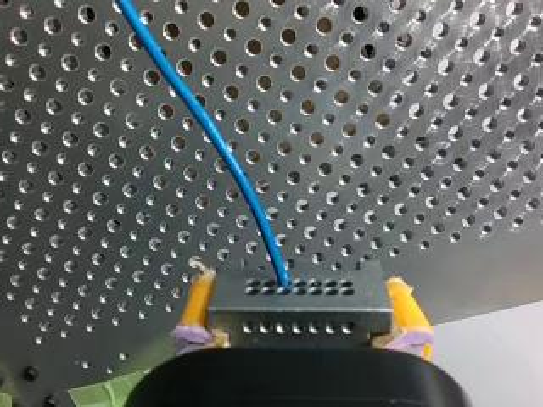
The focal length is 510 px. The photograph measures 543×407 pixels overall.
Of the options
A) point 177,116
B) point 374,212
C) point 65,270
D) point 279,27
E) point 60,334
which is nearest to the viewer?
point 279,27

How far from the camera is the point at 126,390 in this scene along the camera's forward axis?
39.4 centimetres

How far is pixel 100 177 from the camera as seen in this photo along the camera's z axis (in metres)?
0.320

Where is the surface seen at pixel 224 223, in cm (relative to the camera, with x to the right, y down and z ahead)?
(-3.0, 1.3, 33.1)

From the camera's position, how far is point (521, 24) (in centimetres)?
27.6

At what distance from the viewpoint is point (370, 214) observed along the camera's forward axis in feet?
1.082

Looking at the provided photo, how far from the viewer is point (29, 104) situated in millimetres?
303

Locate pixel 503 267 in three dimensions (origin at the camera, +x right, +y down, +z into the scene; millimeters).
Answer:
(157, 43, 339)

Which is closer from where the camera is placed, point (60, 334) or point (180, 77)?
point (180, 77)

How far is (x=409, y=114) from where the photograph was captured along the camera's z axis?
29.8 cm

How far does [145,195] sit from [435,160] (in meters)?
0.181

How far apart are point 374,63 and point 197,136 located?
0.110 m

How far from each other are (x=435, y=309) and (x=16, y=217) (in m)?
0.287

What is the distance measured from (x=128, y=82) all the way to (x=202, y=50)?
0.154 ft

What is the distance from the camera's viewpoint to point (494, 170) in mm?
311

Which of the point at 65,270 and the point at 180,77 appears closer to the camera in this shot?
the point at 180,77

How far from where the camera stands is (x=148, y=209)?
1.078ft

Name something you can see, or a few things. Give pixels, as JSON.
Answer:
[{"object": "dark connector", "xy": [297, 297]}]
